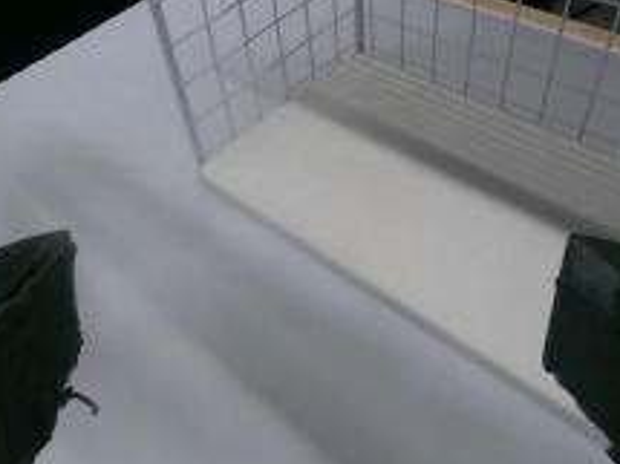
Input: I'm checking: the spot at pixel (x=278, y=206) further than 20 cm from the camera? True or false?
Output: True.
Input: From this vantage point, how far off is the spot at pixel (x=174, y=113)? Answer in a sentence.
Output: The camera depth at the spot at pixel (x=174, y=113) is 44.3 cm.
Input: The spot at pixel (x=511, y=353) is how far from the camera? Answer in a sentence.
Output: The depth of the spot at pixel (x=511, y=353) is 28.7 cm.
